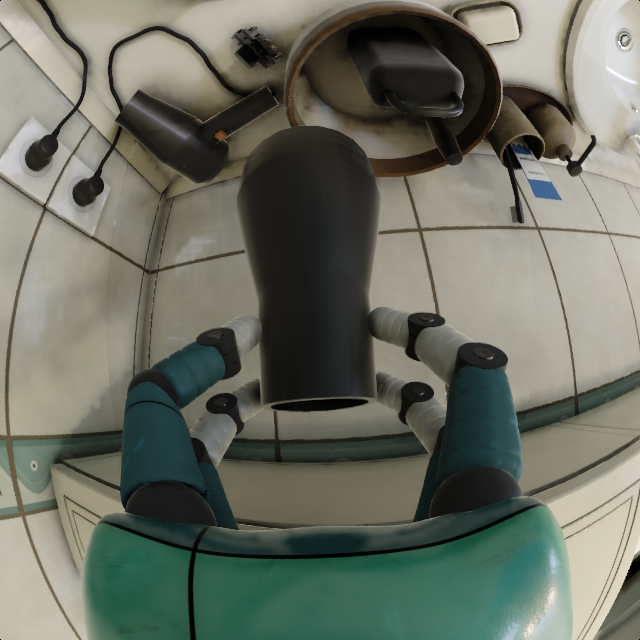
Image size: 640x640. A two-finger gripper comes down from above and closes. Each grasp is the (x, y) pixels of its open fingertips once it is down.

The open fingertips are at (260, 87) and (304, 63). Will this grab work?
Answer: No

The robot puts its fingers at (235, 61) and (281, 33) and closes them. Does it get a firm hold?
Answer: Yes

